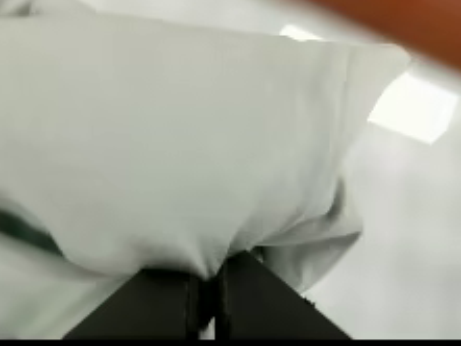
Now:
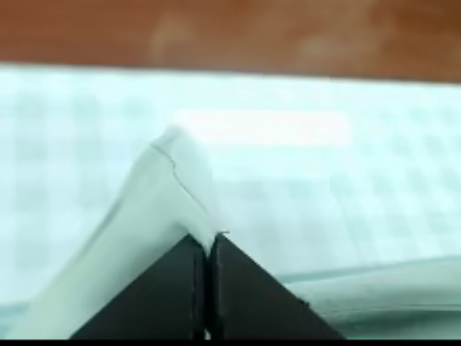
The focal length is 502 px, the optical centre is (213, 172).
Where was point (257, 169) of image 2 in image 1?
[406, 236]
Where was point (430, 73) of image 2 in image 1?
out of view
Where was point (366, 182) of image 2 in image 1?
out of view
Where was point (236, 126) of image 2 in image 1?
[395, 169]
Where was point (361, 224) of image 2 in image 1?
out of view
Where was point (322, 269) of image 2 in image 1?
out of view
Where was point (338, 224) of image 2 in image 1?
out of view
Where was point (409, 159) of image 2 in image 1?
out of view
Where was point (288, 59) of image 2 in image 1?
out of view
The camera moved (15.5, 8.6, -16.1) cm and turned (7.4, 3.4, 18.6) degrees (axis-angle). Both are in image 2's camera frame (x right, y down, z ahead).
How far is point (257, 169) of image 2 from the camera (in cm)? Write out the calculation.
Match in image 1: (406, 236)
Lens distortion: small
Without the rotation = (406, 236) rotated by (-7.4, -3.4, -18.6) degrees = (396, 239)
Shift in x = 396 - 257 = 139 px
Pixels from centre = 396 - 213 = 183 px
Depth = (focal length × move right - pixels from centre × move ahead) / shift = (502 × 15.5 - 183 × (-16.1)) / 139 = (7781 - (-2946.3)) / 139 = 10727.3 / 139 = 77.2 cm
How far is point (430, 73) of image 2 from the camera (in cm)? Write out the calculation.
Match in image 1: out of view, so can't triangulate
Depth by eye ≈ 101.4 cm
